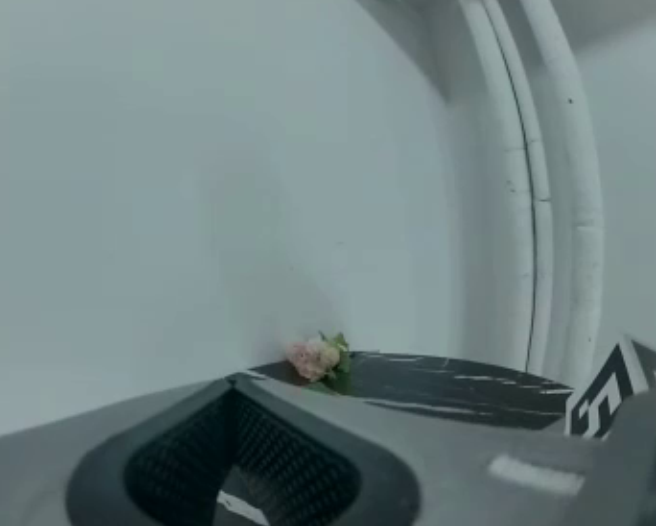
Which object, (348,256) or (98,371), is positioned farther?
(348,256)

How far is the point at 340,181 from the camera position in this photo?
2.541 ft

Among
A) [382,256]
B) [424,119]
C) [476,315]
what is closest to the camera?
[382,256]

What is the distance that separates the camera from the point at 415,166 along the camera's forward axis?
968mm

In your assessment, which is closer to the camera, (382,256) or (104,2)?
(104,2)

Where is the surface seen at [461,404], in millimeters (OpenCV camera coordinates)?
(243, 243, 503)

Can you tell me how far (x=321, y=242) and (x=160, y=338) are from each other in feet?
1.454

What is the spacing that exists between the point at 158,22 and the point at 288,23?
371mm

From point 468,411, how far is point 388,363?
0.789 feet

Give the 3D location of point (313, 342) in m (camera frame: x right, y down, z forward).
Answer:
(-0.027, 0.177, 0.652)

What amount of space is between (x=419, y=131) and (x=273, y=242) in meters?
0.690

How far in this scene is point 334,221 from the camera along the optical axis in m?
0.766

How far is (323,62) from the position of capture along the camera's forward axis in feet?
2.432

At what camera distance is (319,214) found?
2.415ft

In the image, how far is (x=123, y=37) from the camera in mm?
415

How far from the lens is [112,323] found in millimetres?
454

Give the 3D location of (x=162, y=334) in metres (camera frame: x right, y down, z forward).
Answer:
(-0.327, 0.156, 0.517)

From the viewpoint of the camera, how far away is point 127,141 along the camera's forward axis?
44.8 centimetres

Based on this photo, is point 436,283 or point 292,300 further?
point 436,283

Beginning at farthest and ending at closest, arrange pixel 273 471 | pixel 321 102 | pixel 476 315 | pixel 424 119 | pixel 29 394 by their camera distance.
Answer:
pixel 476 315 > pixel 424 119 > pixel 321 102 > pixel 29 394 > pixel 273 471

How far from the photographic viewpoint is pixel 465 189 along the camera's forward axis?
43.64 inches

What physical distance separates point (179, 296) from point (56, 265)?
0.839 feet

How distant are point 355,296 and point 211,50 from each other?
73.2cm
